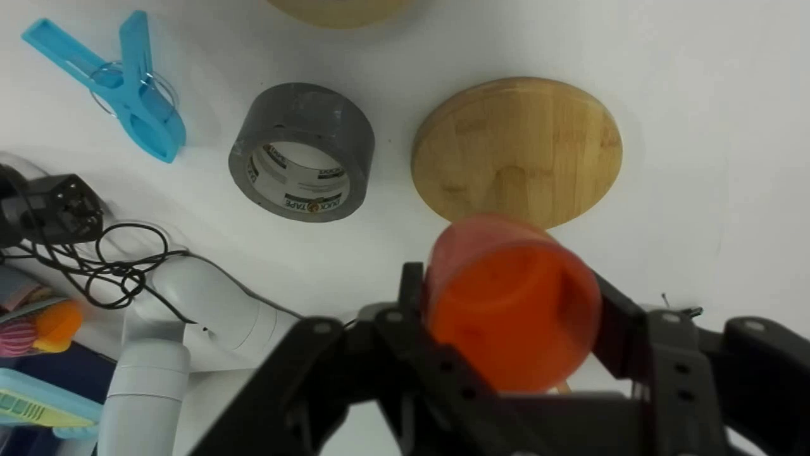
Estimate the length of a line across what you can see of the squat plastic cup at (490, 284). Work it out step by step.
Real size ≈ 6.2 cm
Opposite edges: (437, 240), (582, 361)
Size in pixels = √((582 - 437)² + (361 - 240)²) = 189 px
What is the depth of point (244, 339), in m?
0.564
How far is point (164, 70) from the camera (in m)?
0.334
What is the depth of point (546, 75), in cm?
31.0
